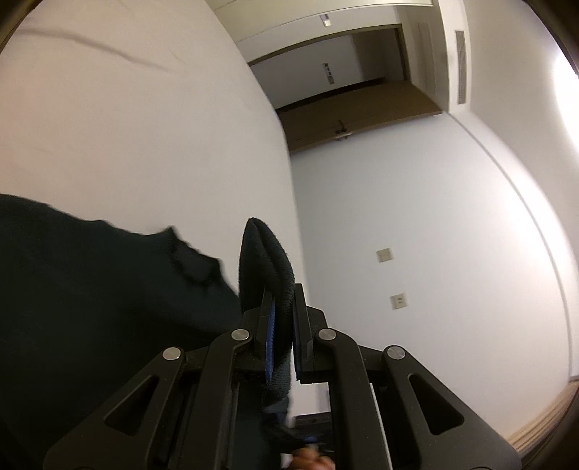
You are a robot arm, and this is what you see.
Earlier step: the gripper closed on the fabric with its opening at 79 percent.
Query: What's the distance from my viewpoint to the point at [358, 116]? No need to be exact. Reply in plain English.
Result: Somewhere near 2.2 metres.
Query: Work out whether the spot at [438, 127] or the spot at [432, 304] is the more distant one. Reply in plain English.
Result: The spot at [438, 127] is the farther one.
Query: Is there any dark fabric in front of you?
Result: Yes, there is.
Query: Give me the range from the camera to the spot at [460, 237]. No need to be exact. Reply in plain English.
Result: Somewhere near 1.4 metres.
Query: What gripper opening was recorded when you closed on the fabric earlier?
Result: The recorded gripper opening was 79 percent.
Query: The spot at [366, 318] closer than 0.6 metres to the lens? (Y/N)
Result: N
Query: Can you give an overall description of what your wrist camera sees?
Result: A black two-fingered gripper is at the bottom, with a fold of dark fabric rising up at its tips. More dark fabric lies on a pale surface to the left, while a white wall and what looks like a cabinet or doorway with a brown panel appear tilted on the right.
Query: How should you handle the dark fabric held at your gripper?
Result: Keep a gentle but steady grip on the bunched fabric and move slowly so it doesn't slip or snag.
